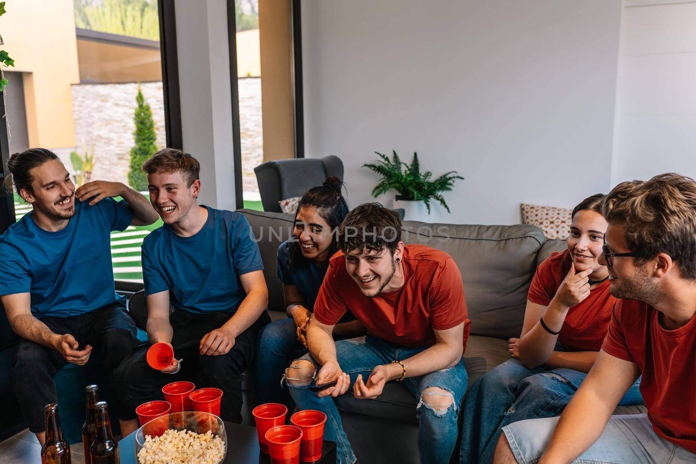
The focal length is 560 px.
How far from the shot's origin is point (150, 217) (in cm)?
253

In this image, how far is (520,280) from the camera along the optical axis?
7.57 ft

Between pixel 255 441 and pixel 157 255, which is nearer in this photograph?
pixel 255 441

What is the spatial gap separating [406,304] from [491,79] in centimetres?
313

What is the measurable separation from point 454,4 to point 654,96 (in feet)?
5.48

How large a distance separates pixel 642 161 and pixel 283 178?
107 inches

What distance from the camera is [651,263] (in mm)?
1176

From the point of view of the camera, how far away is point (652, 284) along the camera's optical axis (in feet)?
3.92

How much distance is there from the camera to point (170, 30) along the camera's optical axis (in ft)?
11.3

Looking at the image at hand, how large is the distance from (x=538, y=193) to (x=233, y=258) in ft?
9.91

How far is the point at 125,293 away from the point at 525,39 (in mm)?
3545

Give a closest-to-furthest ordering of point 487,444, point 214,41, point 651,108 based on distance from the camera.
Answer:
point 487,444 < point 214,41 < point 651,108

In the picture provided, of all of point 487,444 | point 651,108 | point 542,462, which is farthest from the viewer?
point 651,108

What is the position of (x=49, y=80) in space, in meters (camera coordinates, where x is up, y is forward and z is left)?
(0.89, 3.29, 1.75)

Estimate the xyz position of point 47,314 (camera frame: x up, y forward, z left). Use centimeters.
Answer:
(-33, 228, 122)

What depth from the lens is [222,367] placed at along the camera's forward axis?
80.7 inches

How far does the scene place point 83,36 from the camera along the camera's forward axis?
3.54 meters

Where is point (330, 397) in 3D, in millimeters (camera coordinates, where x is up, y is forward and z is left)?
(-568, 1918, 60)

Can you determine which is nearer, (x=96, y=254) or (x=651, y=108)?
(x=96, y=254)

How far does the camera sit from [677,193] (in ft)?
3.76

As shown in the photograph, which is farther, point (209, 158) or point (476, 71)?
point (476, 71)

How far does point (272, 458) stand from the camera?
1.32 metres

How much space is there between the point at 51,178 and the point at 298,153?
3002 mm
